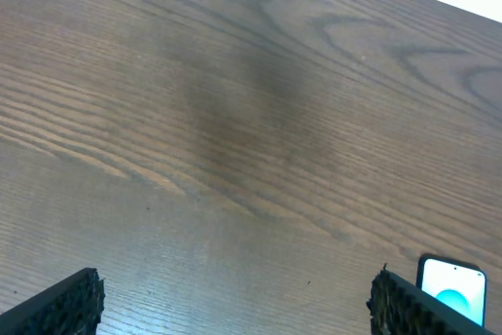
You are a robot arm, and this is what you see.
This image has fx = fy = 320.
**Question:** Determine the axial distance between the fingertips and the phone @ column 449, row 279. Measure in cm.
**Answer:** Approximately 18.6 cm.

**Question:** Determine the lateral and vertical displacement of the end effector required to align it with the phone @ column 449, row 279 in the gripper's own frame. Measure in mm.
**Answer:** To center the phone @ column 449, row 279 on the tool axis, the gripper moves 229 mm right and 178 mm down.

